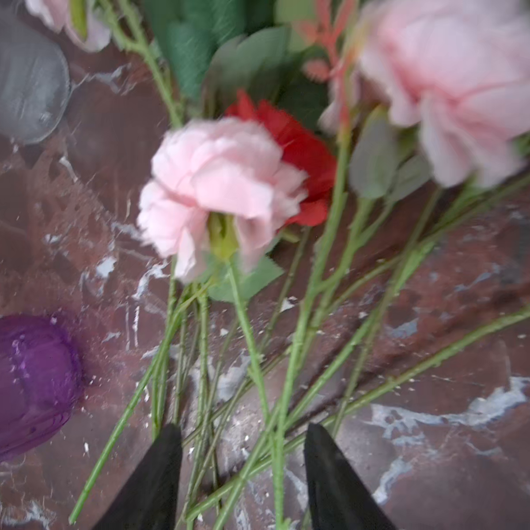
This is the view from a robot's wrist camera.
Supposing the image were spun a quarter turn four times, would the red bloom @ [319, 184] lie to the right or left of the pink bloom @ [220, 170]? right
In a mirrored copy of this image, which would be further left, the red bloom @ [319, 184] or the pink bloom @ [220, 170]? the red bloom
